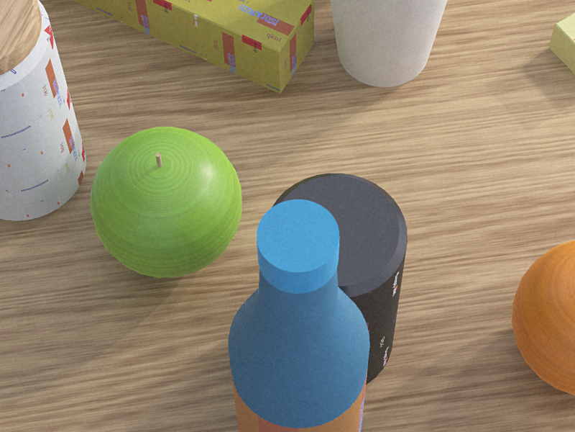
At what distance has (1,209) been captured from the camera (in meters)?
0.718

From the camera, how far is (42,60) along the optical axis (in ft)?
2.082

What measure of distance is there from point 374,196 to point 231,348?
108 mm

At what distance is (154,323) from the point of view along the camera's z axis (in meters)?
0.702

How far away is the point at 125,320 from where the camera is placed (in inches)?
27.68

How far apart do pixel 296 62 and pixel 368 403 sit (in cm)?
21.9

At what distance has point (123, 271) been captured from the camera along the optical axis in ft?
2.355

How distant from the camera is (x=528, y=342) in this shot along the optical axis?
2.112 ft

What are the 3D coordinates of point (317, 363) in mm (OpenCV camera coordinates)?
(12, 59, 514)

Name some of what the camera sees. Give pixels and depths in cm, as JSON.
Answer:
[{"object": "bottle", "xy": [298, 331], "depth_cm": 49.8}]

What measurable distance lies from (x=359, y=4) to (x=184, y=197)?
0.484 ft

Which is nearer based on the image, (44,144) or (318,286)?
(318,286)

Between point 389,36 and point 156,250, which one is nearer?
point 156,250

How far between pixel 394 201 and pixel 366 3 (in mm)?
147

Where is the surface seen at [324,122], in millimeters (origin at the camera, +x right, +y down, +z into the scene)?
(22, -55, 766)

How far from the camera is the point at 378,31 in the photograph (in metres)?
0.721

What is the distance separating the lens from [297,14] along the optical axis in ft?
2.468
